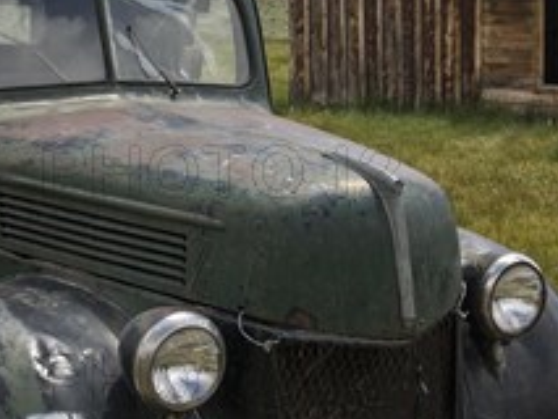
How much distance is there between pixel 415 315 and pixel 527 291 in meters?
0.69

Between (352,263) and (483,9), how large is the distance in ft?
47.6

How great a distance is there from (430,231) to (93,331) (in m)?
0.91

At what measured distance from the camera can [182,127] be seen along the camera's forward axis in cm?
408

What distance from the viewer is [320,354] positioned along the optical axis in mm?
3591

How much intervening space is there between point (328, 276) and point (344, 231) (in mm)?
117

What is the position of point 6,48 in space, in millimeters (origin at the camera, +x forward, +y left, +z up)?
(4545, 863, 510)

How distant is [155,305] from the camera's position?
3.73 m

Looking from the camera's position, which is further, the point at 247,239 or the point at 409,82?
the point at 409,82

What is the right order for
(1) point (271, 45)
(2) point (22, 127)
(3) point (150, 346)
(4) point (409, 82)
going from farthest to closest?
(1) point (271, 45) > (4) point (409, 82) > (2) point (22, 127) > (3) point (150, 346)

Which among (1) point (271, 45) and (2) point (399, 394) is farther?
(1) point (271, 45)

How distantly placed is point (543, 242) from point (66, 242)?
224 inches

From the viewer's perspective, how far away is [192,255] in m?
3.65

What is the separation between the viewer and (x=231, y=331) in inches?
141

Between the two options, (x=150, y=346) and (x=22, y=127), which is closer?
(x=150, y=346)

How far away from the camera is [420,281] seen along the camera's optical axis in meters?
3.64

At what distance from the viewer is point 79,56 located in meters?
4.58

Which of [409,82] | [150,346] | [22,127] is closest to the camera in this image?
[150,346]

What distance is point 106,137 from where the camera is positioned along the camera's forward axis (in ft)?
13.1

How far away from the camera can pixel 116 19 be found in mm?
4684

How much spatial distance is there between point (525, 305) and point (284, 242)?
967 millimetres

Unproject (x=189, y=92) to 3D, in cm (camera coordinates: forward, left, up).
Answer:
(472, 29, 38)

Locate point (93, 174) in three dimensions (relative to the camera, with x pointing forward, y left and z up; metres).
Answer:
(3.90, 0.51, 0.10)
